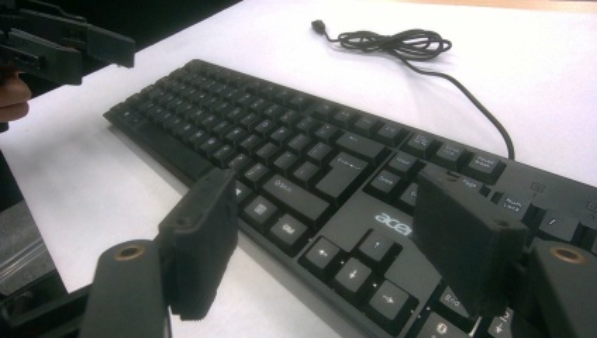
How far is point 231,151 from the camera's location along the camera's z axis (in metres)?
0.228

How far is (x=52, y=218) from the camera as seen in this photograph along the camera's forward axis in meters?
0.243

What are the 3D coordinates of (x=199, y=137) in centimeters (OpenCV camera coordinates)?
(-8.1, -2.6, 25.1)

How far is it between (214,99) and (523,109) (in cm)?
25.8

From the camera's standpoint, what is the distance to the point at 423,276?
5.46 inches

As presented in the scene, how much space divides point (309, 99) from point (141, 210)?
158mm

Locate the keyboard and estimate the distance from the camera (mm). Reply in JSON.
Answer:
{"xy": [282, 127], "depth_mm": 236}

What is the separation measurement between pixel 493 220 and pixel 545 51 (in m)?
0.305

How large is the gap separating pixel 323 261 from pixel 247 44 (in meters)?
0.370

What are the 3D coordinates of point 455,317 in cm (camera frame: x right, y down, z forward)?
(6.5, 6.1, 12.5)

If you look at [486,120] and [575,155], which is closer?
[575,155]

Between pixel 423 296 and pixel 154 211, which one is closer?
pixel 423 296

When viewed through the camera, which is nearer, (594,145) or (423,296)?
(423,296)

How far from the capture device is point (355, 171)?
189mm

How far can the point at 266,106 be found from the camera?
263 mm

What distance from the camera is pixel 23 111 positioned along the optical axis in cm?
29.0

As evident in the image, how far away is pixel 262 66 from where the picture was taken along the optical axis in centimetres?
37.3

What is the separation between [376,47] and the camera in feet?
1.099
